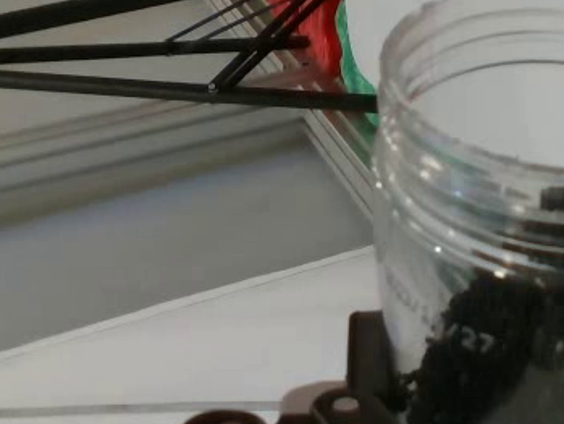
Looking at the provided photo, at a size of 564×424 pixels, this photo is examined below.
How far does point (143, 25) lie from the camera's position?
157.7 cm

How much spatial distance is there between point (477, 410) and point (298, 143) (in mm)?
1027

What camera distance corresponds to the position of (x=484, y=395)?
0.490ft

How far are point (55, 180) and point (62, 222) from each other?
6.0 centimetres

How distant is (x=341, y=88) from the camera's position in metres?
1.13

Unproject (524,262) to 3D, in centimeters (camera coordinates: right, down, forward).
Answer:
(3.4, 0.7, 13.4)

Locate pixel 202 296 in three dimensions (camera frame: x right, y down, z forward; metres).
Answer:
(-0.075, 0.081, 0.939)

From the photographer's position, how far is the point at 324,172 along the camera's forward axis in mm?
1106

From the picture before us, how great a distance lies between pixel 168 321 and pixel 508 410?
2.559 ft

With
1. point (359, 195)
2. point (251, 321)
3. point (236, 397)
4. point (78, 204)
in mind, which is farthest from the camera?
point (78, 204)

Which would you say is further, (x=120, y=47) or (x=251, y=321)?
(x=120, y=47)

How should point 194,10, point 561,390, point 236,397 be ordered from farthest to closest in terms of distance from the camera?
point 194,10, point 236,397, point 561,390

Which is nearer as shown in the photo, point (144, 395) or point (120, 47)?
point (144, 395)

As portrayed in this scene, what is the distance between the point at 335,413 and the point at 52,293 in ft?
2.86

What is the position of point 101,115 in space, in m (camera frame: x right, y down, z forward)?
(-0.207, -0.111, 1.139)

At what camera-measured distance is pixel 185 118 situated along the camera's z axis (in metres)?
1.14

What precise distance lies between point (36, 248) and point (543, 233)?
96.2 centimetres

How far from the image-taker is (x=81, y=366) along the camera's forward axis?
0.88 meters

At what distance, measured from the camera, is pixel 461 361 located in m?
0.15

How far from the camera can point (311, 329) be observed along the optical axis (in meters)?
0.87

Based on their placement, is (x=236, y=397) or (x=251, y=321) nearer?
(x=236, y=397)

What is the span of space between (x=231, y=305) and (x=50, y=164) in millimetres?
317

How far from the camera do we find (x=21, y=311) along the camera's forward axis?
95.7 centimetres
